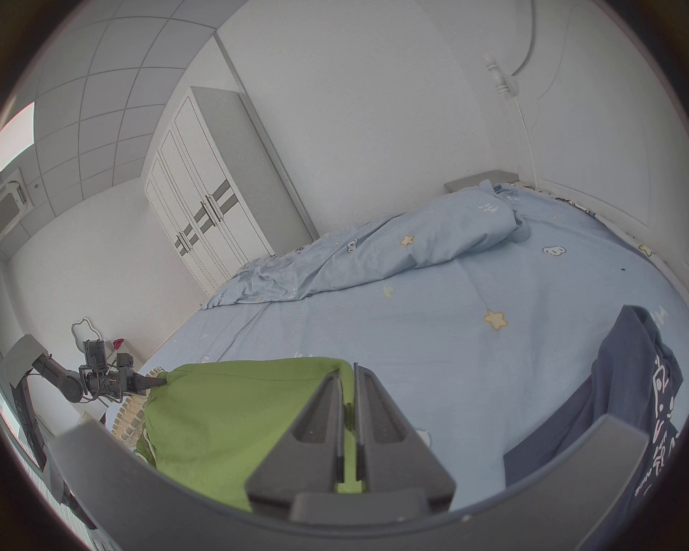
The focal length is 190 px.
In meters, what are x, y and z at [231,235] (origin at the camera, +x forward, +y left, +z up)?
(1.329, 0.899, 0.326)

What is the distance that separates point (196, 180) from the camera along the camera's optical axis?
1.138 metres

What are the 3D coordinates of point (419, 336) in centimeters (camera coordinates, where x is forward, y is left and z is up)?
(26.3, -11.5, -9.2)

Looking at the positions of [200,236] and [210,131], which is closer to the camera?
[210,131]

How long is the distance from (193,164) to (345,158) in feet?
3.939

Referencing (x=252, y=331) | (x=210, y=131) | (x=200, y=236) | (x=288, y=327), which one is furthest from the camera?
(x=200, y=236)

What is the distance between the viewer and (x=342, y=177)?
1337mm

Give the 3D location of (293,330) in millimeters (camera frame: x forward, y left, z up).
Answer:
(420, 118, -130)

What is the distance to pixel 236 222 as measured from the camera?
1245mm

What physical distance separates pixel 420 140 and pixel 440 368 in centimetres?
136.9

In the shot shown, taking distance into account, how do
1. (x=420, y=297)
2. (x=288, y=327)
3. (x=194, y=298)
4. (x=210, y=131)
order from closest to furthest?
1. (x=420, y=297)
2. (x=288, y=327)
3. (x=210, y=131)
4. (x=194, y=298)

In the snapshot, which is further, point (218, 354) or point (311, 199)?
point (311, 199)

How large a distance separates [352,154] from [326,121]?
32.8 centimetres

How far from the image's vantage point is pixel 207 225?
1357mm

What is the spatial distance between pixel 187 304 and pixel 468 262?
2.925m

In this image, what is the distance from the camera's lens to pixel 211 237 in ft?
4.675

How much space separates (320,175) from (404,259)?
1270 millimetres

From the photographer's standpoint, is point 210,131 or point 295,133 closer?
point 210,131

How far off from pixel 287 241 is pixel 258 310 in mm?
914

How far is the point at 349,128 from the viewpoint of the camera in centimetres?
111.5

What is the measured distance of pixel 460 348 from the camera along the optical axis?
21.3 centimetres

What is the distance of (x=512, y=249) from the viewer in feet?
1.010

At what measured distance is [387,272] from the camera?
44.5 cm
